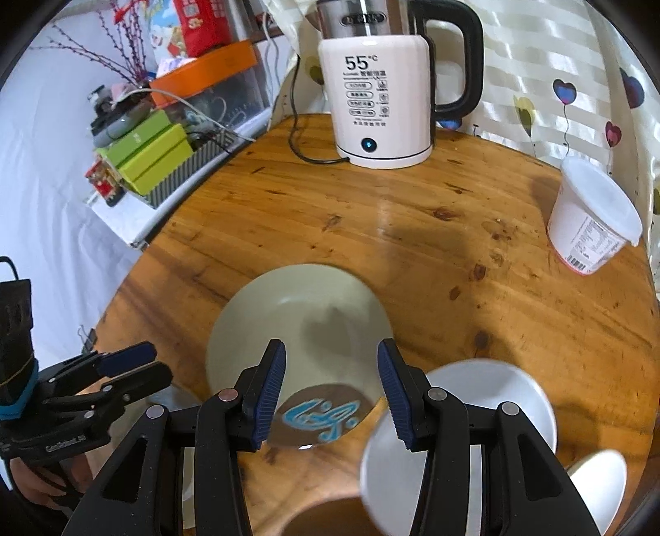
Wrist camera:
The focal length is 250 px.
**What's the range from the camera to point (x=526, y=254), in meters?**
0.204 meters

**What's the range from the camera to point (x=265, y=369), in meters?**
0.093 meters

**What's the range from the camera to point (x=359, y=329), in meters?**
0.185 meters

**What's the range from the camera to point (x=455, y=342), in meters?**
0.179 meters

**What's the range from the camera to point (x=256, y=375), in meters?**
0.089 meters

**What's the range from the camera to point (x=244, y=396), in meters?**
0.077 meters

